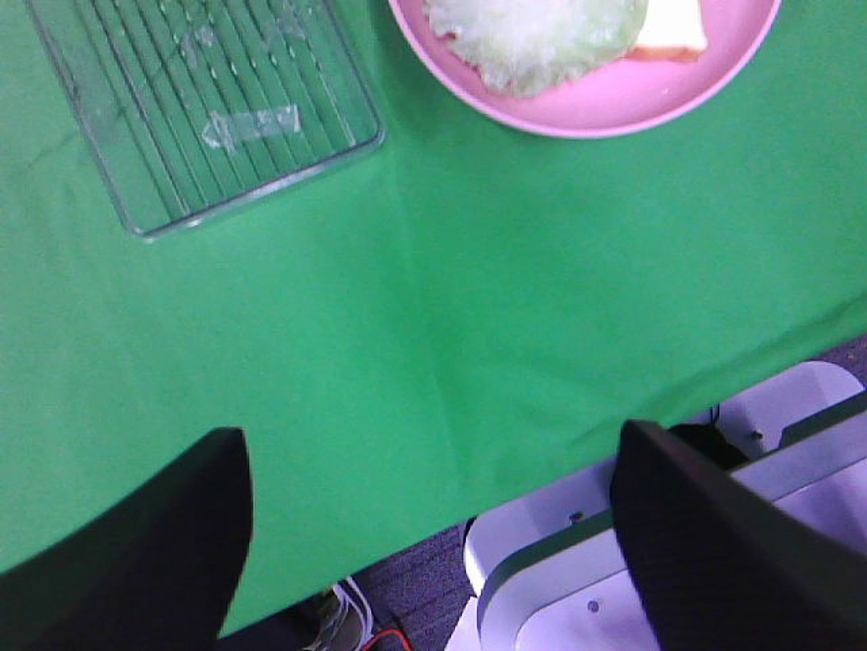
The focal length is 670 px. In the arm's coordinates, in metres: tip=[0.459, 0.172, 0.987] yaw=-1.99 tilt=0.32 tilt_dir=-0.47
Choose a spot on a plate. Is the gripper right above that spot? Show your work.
Plate: at (627, 95)
Spot straight below the gripper: (413, 335)
Gap right in the picture ≈ 0.115 m
Gap up in the picture ≈ 0.135 m
Picture right, in the arm's axes = (cos(yaw), sin(yaw)) = (cos(-1.99), sin(-1.99)) = (-0.407, -0.913)
Picture up, in the arm's axes = (-sin(yaw), cos(yaw)) = (0.913, -0.407)
Move = gap right * picture right + gap up * picture up = 0.115 * (-0.407, -0.913) + 0.135 * (0.913, -0.407) = (0.076, -0.160) m
Target = tip + move = (0.459, 0.172) + (0.076, -0.160) = (0.535, 0.012) m
Distance to move = sqrt(0.076^2 + (-0.160)^2) = 0.177 m
Lined up (within 0.02 m)? 0.177 >= 0.02, so no
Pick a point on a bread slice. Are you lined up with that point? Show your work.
Bread slice: at (672, 33)
Spot straight below the gripper: (413, 335)
Gap right in the picture ≈ 0.134 m
Gap up in the picture ≈ 0.165 m
Picture right, in the arm's axes = (cos(yaw), sin(yaw)) = (cos(-1.99), sin(-1.99)) = (-0.407, -0.913)
Picture up, in the arm's axes = (-sin(yaw), cos(yaw)) = (0.913, -0.407)
Move = gap right * picture right + gap up * picture up = 0.134 * (-0.407, -0.913) + 0.165 * (0.913, -0.407) = (0.096, -0.189) m
Target = tip + move = (0.459, 0.172) + (0.096, -0.189) = (0.555, -0.017) m
Distance to move = sqrt(0.096^2 + (-0.189)^2) = 0.212 m
Lined up (within 0.02 m)? 0.212 >= 0.02, so no
